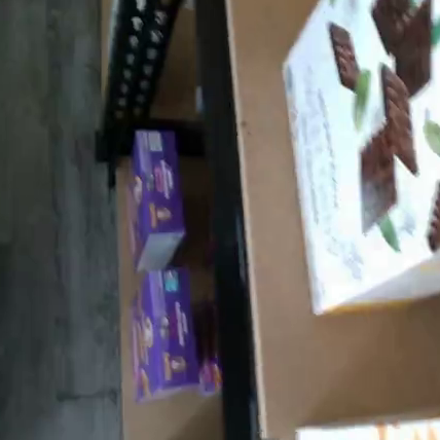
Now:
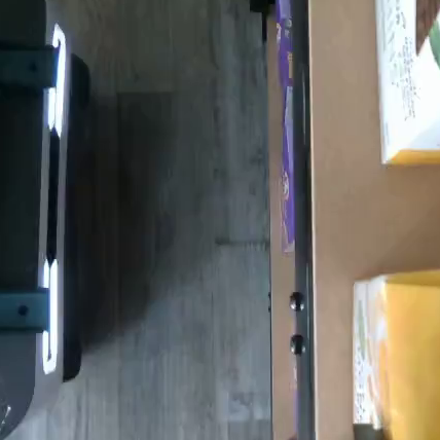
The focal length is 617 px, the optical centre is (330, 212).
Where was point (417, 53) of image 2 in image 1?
[363, 234]
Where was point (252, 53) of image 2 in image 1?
[98, 200]
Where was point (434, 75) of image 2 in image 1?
[385, 252]
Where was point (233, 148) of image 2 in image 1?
[78, 296]
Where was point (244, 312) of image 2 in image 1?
out of view
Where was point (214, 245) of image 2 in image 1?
[55, 402]
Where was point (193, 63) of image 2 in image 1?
[34, 210]
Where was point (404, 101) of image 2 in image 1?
[347, 266]
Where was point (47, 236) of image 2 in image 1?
out of view
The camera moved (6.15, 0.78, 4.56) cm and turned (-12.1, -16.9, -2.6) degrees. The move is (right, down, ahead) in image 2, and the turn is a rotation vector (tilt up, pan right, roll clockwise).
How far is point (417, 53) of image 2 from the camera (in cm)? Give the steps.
In image 1: (363, 234)
Lens distortion: small
Without the rotation = (363, 234) rotated by (12.1, 16.9, 2.6) degrees = (559, 105)
Shift in x = 559 - 417 = 142 px
Pixels from centre = 559 - 330 = 229 px
Depth = (focal length × move right - pixels from centre × move ahead) / shift = (617 × 6.15 - 229 × 4.56) / 142 = (3794.55 - 1044.24) / 142 = 2750.31 / 142 = 19.4 cm
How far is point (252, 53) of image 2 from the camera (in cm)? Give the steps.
In image 1: (98, 200)
Lens distortion: small
Without the rotation = (98, 200) rotated by (12.1, 16.9, 2.6) degrees = (291, 65)
Shift in x = 291 - 252 = 39 px
Pixels from centre = 291 - 330 = -39 px
Depth = (focal length × move right - pixels from centre × move ahead) / shift = (617 × 6.15 - (-39) × 4.56) / 39 = (3794.55 - (-177.84)) / 39 = 3972.39 / 39 = 101.9 cm
